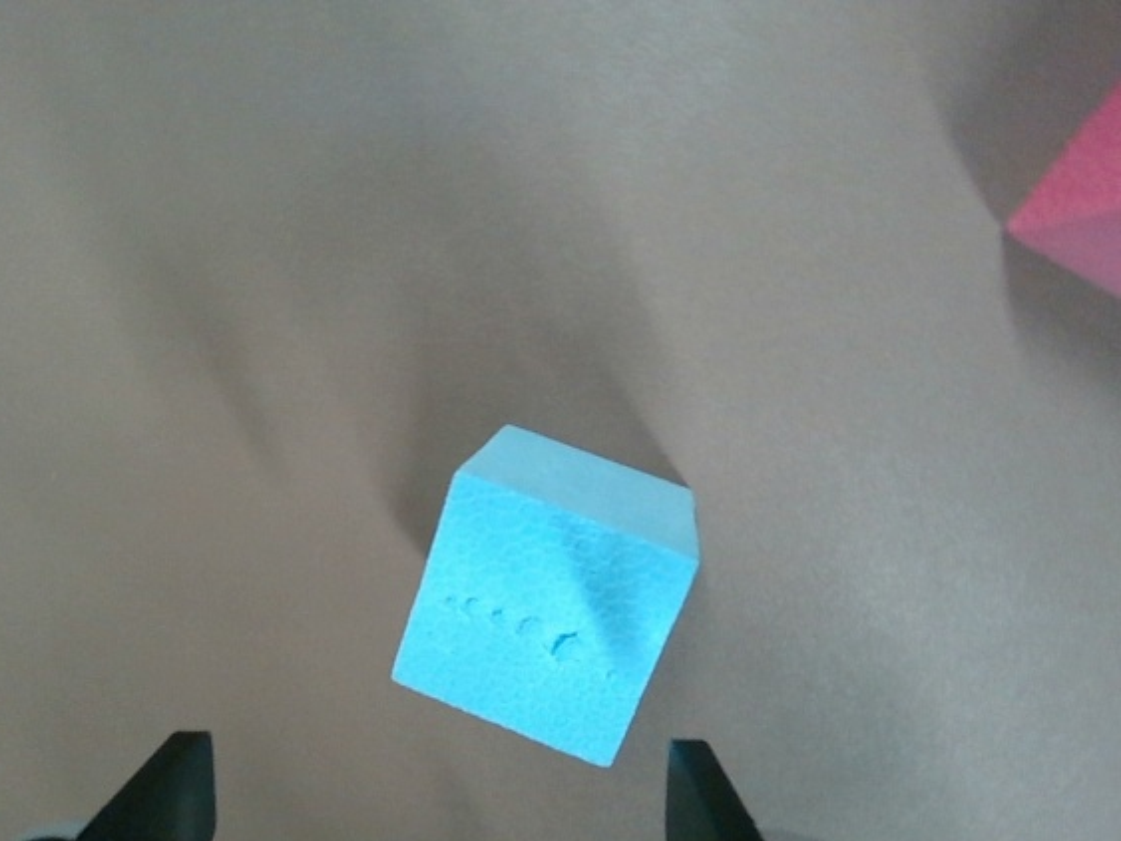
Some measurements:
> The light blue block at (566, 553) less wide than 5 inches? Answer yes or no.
Yes.
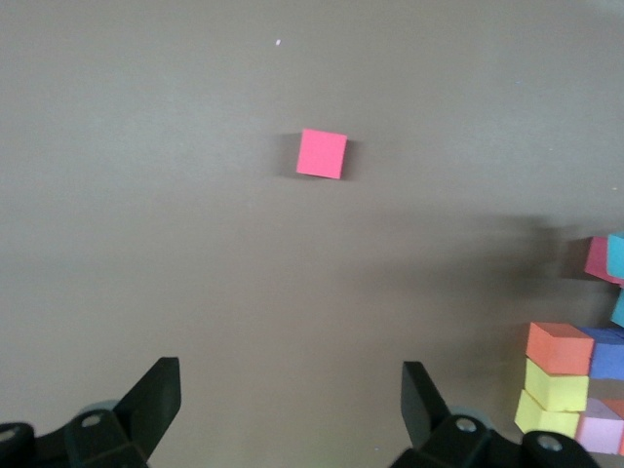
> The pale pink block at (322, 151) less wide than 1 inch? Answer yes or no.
No.
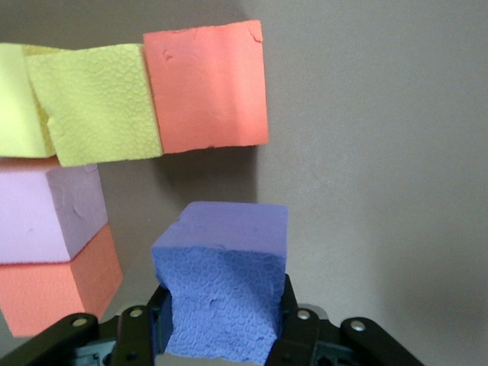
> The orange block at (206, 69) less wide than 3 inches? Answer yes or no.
Yes.
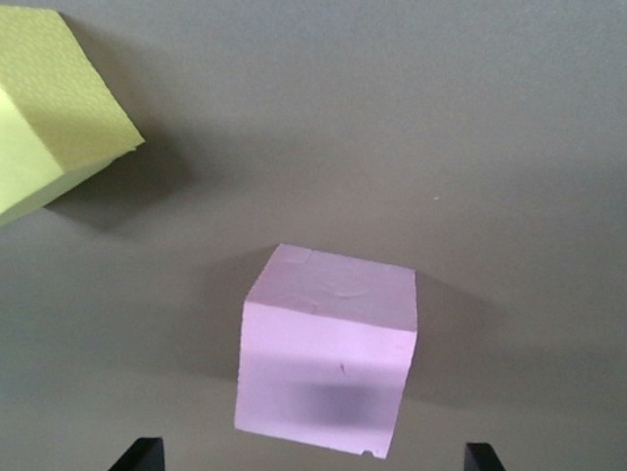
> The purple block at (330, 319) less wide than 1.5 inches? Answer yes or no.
No.
